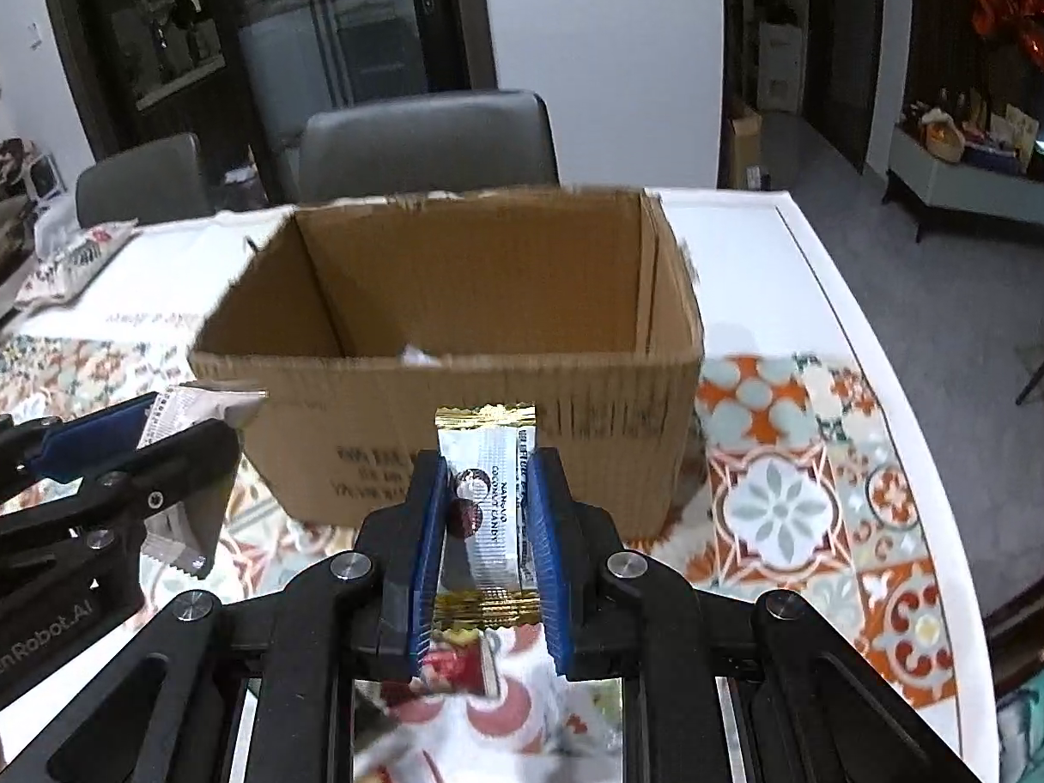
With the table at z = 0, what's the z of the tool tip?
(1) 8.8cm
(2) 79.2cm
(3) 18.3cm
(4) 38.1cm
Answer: (3) 18.3cm
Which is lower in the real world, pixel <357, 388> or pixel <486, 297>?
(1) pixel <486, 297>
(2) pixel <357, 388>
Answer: (1) pixel <486, 297>
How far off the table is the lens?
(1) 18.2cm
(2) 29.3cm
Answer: (2) 29.3cm
